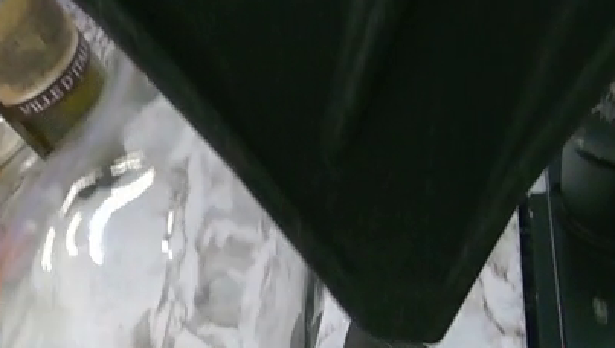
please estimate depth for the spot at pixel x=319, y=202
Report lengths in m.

Depth: 0.080 meters.

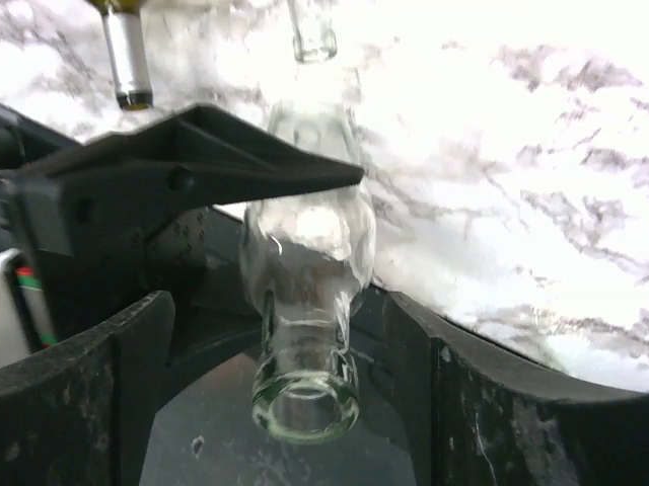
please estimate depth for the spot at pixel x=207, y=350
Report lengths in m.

Depth: 0.181 meters.

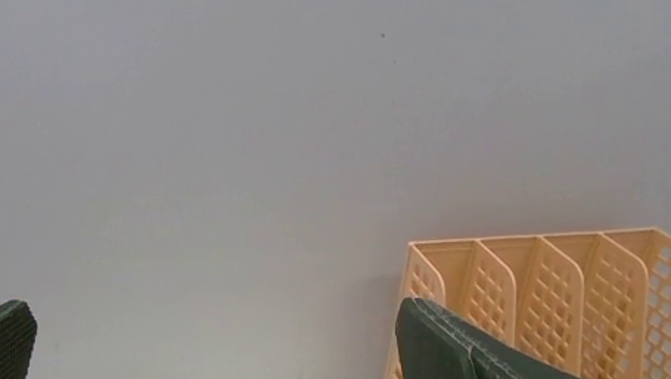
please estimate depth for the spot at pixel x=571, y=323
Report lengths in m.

Depth: 0.730 meters.

